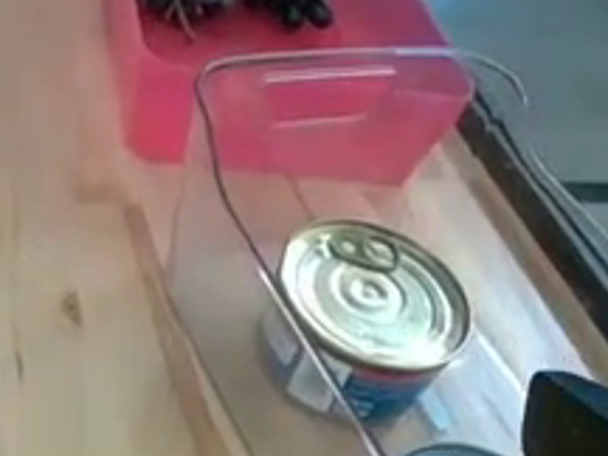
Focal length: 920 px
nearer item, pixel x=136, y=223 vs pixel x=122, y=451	pixel x=122, y=451
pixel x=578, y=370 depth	18.8 in
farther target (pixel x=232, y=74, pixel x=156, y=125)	pixel x=156, y=125
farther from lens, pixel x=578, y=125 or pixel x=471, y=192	pixel x=578, y=125
